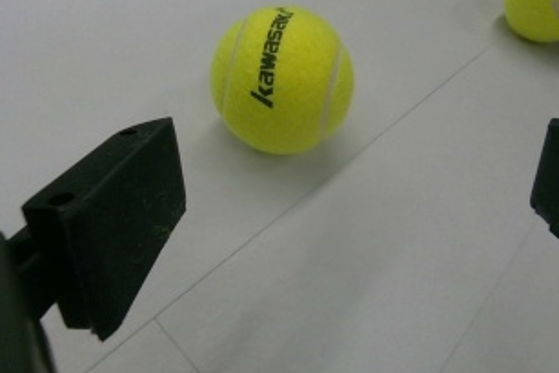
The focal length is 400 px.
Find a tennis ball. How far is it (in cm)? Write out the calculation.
Location: (281, 68)
Edges: (282, 8), (282, 153)
Span in pixels = 153 - 8 = 145 px
Real span ≈ 6.1 cm
Depth = focal length × real span / span in pixels = 400 × 6.1 / 145 = 16.8 cm
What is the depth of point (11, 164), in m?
0.167
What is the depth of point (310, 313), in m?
0.154
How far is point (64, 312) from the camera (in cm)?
6.6
